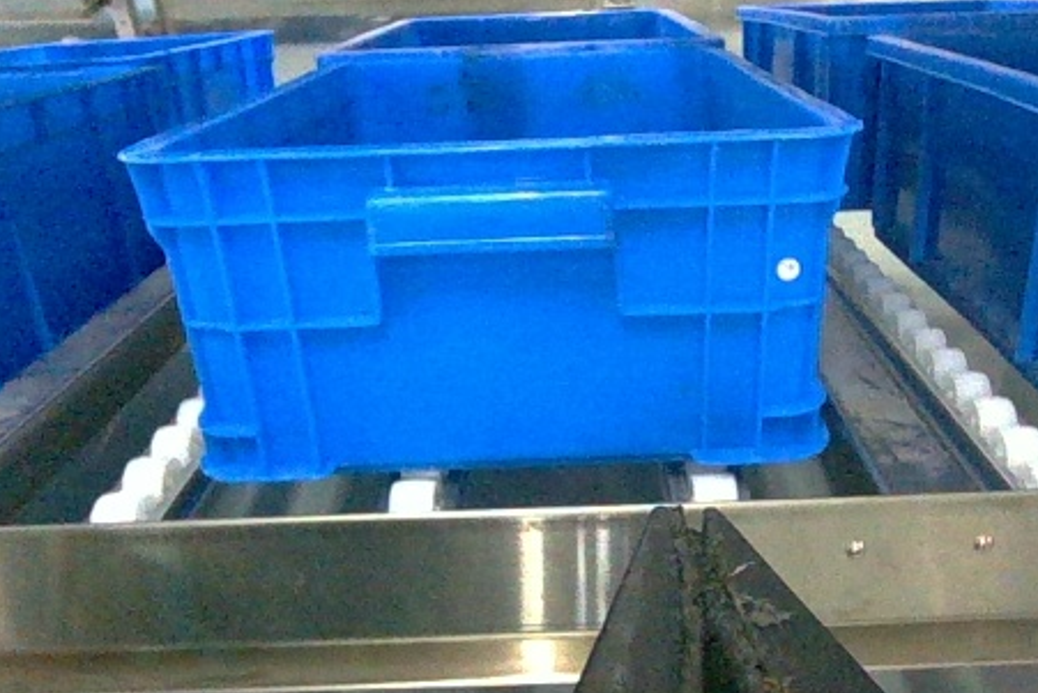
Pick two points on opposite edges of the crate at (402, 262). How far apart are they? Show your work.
True size ≈ 28.9 cm
Edges: (173, 271), (824, 247)
Size in pixels = √((824 − 173)² + (271 − 247)²) = 651 px
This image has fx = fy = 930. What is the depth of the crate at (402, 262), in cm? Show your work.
Depth = focal length × true size / size in pixels = 930 × 28.9 / 651 = 41.3 cm
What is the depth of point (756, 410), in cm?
43.9
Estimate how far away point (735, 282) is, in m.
0.413
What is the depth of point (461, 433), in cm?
44.6
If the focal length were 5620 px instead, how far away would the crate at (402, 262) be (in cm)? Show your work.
Depth = focal length × true size / size in pixels = 5620 × 28.9 / 651 = 249.5 cm
